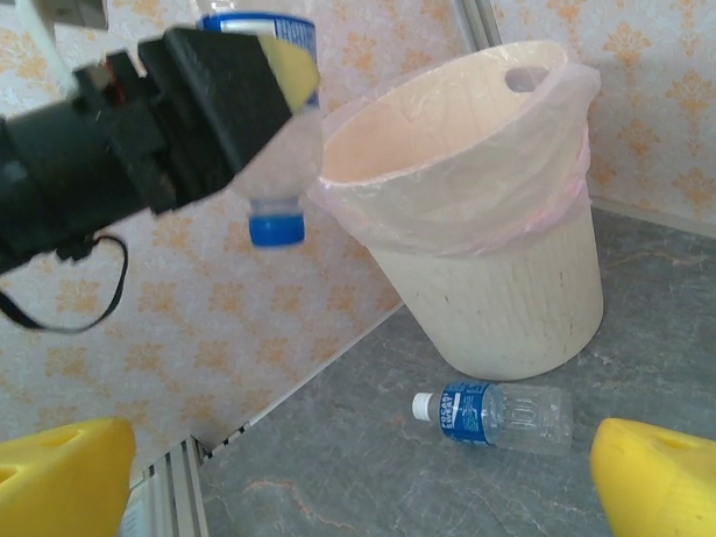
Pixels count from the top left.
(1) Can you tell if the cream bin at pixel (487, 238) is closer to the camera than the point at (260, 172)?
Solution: Nope.
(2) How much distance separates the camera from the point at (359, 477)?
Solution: Approximately 52.4 cm.
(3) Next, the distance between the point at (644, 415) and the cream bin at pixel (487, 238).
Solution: Approximately 23.6 cm.
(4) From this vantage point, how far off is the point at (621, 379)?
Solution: Approximately 46.3 cm.
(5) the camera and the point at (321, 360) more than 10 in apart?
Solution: Yep.
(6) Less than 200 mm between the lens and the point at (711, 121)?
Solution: Nope.
